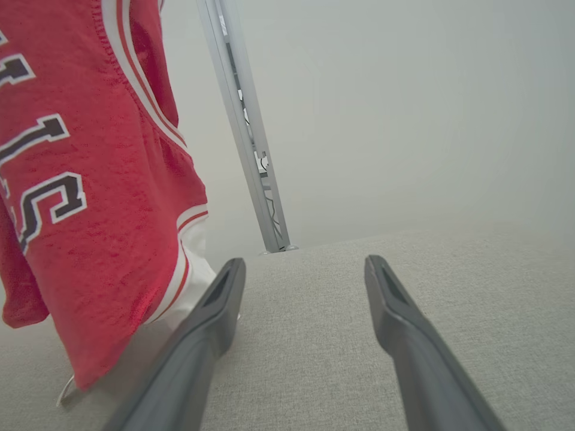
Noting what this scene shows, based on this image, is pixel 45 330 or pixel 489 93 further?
pixel 489 93

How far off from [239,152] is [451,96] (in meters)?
0.491

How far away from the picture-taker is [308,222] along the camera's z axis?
30.86 inches

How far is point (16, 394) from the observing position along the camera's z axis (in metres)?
0.292

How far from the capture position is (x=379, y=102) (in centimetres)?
66.4

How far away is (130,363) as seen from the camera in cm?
29.8

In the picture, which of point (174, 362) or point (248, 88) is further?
point (248, 88)

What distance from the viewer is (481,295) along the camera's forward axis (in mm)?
290

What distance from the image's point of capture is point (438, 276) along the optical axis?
33.4 cm

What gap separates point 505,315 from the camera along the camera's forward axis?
0.257m

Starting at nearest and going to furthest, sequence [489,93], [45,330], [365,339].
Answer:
[365,339] < [45,330] < [489,93]

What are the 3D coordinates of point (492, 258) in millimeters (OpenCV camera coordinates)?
(252, 53, 348)

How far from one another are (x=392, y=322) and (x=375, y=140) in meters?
0.671

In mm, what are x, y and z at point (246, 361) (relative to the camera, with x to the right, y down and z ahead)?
(-39, 137, 269)

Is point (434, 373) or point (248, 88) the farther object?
point (248, 88)

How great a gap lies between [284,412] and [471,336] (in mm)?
172

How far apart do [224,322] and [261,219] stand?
71.5cm

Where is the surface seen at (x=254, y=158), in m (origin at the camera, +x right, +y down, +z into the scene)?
(-0.080, -0.138, 0.741)

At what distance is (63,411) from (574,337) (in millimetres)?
452

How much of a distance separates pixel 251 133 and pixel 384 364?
603mm

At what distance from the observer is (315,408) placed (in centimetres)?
21.3

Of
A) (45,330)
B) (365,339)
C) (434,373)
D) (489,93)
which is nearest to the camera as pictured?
(434,373)

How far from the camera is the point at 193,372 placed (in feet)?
0.210
